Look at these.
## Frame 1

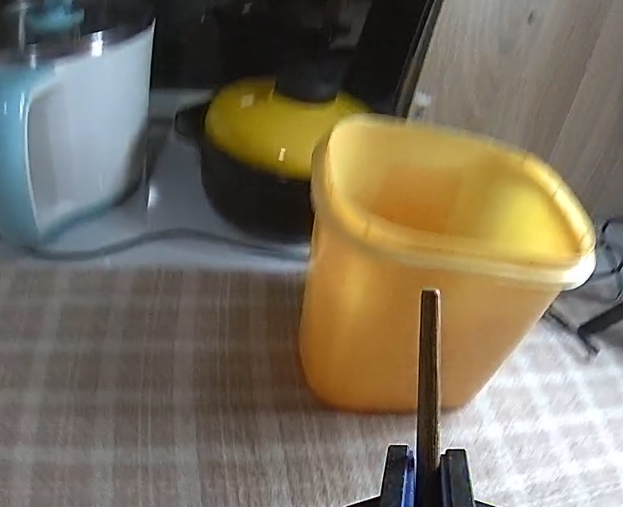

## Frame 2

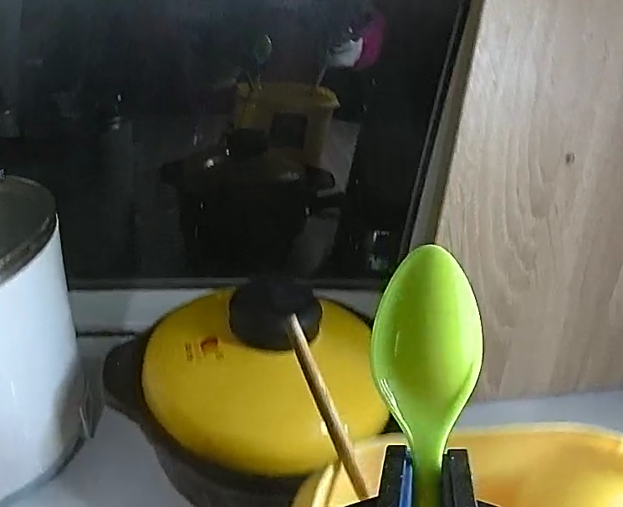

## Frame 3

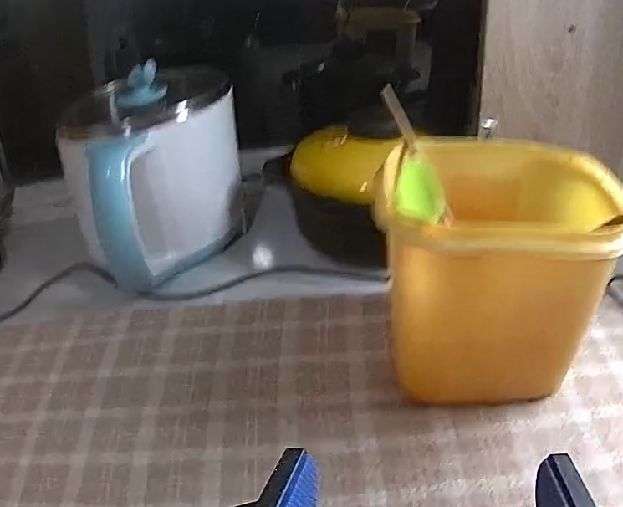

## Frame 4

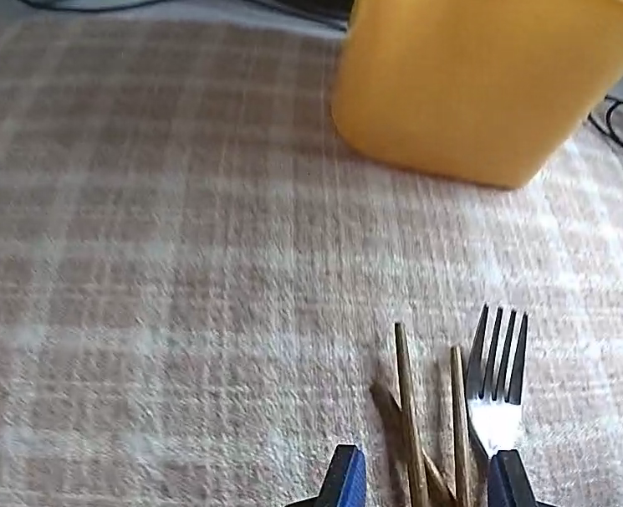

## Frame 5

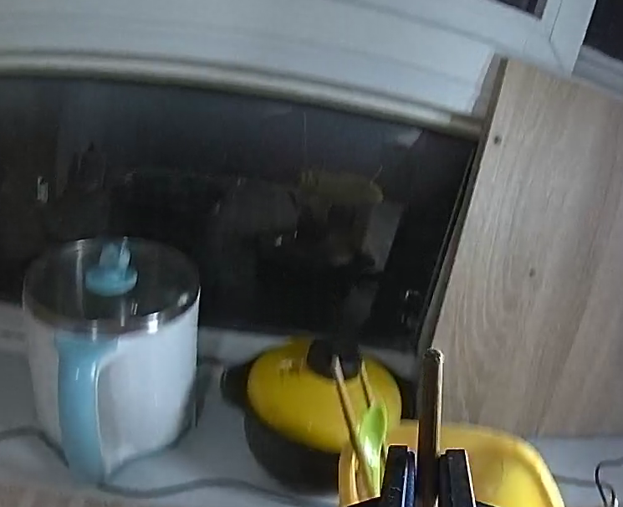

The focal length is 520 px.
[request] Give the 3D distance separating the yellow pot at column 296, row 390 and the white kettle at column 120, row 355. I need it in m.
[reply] The Euclidean distance from the yellow pot at column 296, row 390 to the white kettle at column 120, row 355 measures 0.151 meters.
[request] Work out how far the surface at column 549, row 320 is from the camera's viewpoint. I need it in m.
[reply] The distance from the camera to the surface at column 549, row 320 is 0.516 meters.
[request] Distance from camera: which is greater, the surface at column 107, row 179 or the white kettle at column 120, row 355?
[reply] Checking the surface at column 107, row 179 against the white kettle at column 120, row 355, the farther from the camera turns out to be the surface at column 107, row 179.
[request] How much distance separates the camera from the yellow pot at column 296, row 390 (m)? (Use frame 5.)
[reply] Seen from the camera, the yellow pot at column 296, row 390 lies at a depth of 0.427 meters.
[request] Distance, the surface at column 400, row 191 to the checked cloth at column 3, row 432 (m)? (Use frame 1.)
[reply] A string stretched from the surface at column 400, row 191 to the checked cloth at column 3, row 432 would measure 0.278 meters.
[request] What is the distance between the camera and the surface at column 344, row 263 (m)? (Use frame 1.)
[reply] The surface at column 344, row 263 sits 0.228 meters from the camera.
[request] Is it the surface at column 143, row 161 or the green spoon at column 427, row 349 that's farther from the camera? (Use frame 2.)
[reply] From the camera's viewpoint, the farther of the surface at column 143, row 161 and the green spoon at column 427, row 349 is the surface at column 143, row 161.
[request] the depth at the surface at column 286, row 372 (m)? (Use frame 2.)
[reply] In camera coordinates, the surface at column 286, row 372 has a depth of 0.250 meters.
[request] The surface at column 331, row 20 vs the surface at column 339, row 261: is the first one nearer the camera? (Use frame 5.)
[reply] yes
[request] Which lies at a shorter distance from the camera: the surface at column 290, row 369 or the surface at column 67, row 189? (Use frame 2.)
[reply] Of the surface at column 290, row 369 and the surface at column 67, row 189, the one in front from the camera's view is the surface at column 290, row 369.
